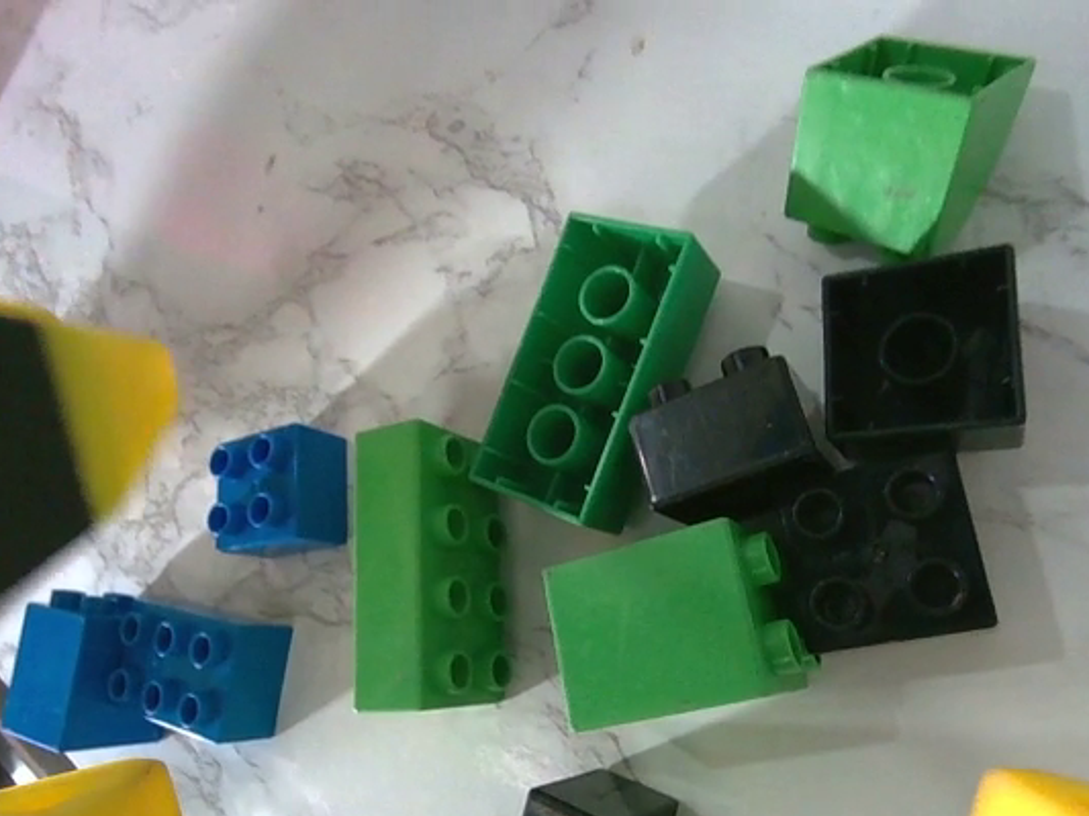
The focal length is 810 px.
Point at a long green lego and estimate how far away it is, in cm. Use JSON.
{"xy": [626, 295], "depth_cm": 17.7}
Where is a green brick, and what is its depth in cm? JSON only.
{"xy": [432, 532], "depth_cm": 17.5}
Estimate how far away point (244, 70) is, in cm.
28.7
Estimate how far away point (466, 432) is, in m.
0.211
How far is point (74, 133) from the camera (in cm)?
33.8
